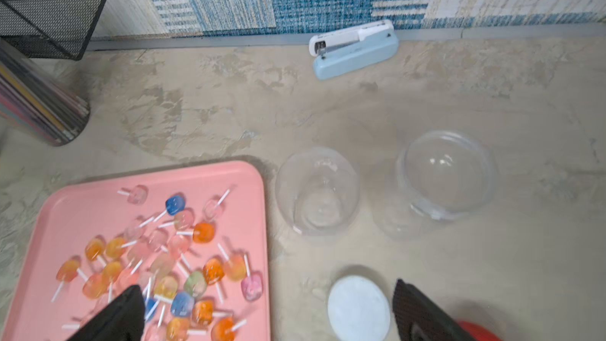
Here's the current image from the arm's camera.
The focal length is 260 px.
Input: Before I go further, how long is the stapler seen at (347, 49)? A rough figure will do. Spell it out.
Output: Ten centimetres.
Input: Quick one: depth of the pink tray seen at (85, 211)? A rough figure will do. Spell it out.
Output: Thirty-four centimetres.
